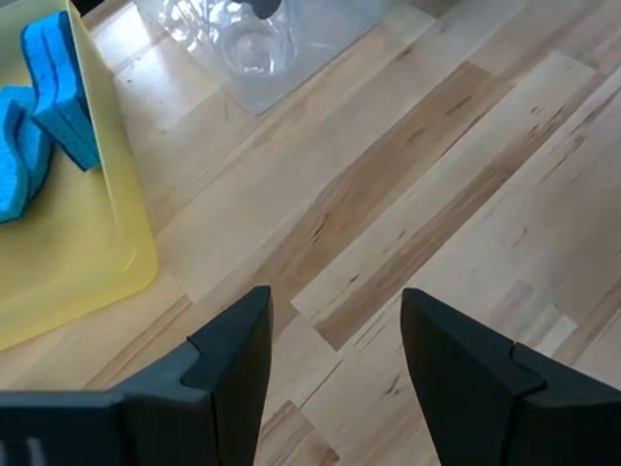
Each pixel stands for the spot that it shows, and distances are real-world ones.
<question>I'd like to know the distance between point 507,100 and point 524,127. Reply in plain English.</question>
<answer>Point 524,127 lies at a distance from point 507,100 of about 0.026 m.</answer>
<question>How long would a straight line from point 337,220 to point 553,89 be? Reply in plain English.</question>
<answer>Going straight from point 337,220 to point 553,89 covers 0.188 m.</answer>
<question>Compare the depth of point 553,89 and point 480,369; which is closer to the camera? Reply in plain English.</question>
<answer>Comparing point 553,89 with point 480,369, the nearer to the camera is point 480,369.</answer>
